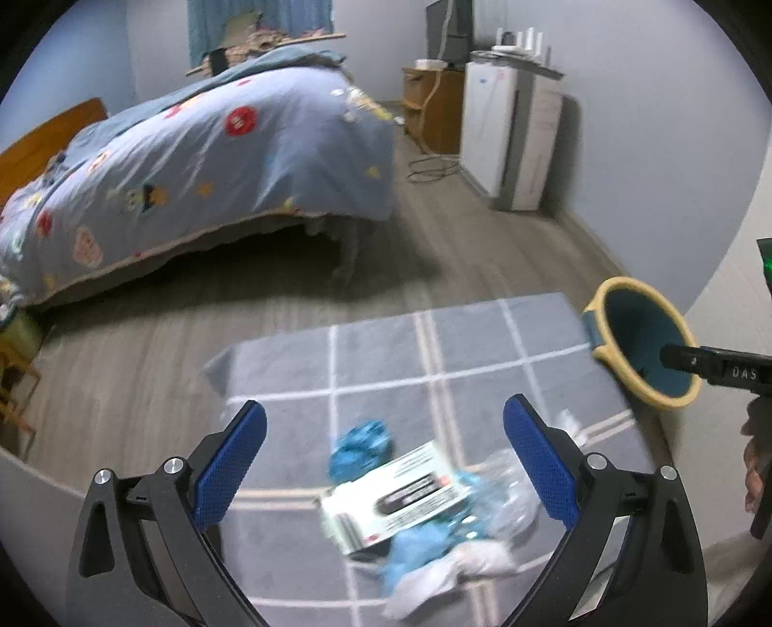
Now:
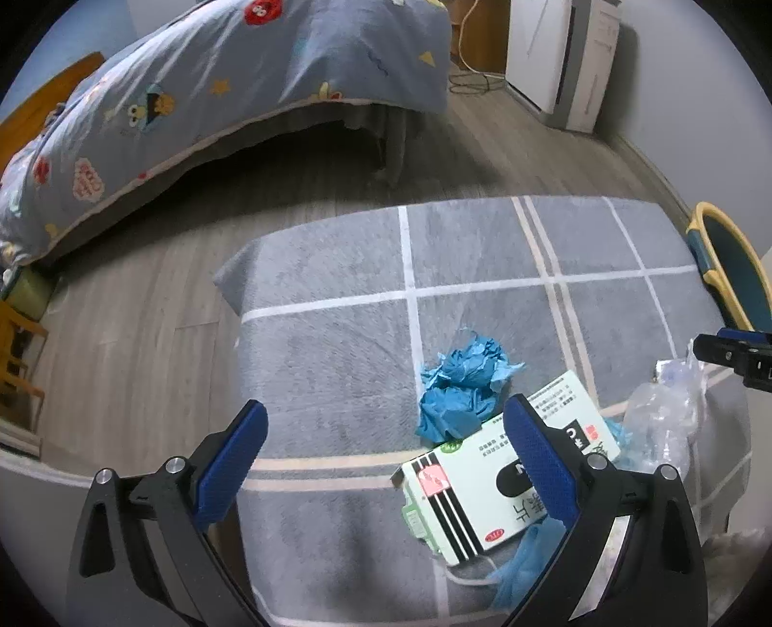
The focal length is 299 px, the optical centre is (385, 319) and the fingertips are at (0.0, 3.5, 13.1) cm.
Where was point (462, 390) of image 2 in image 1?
[355, 452]
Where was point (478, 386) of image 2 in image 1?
[364, 450]
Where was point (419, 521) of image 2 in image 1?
[328, 527]
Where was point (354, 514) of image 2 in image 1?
[293, 525]
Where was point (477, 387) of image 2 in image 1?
[363, 450]
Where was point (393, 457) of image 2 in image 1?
[317, 491]
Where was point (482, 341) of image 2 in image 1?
[372, 422]
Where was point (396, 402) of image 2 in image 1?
[319, 458]
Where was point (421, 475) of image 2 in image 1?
[330, 500]
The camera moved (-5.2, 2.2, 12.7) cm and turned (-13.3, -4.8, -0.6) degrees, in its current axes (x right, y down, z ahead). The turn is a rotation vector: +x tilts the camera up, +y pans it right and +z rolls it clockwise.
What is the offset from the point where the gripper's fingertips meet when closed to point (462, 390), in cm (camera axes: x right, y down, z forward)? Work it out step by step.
Same point in image 1: (355, 452)
Lens distortion: too large to triangulate
Depth ≈ 16.9 cm
Right of the camera ≈ 4.6 cm
Down from the camera ≈ 4.2 cm
Offset = (right, down, depth) − fingertips = (4.6, 4.2, 16.9) − (0.0, 3.5, 13.1) = (4.6, 0.7, 3.8) cm
Is that point where the fingertips would close? no
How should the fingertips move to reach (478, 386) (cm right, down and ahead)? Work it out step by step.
Same point in image 1: (364, 450)
Lens distortion: too large to triangulate
Depth ≈ 16.8 cm
Right of the camera ≈ 5.6 cm
Down from the camera ≈ 4.0 cm
Offset = (right, down, depth) − fingertips = (5.6, 4.0, 16.8) − (0.0, 3.5, 13.1) = (5.6, 0.5, 3.7) cm
Is that point where the fingertips would close? no
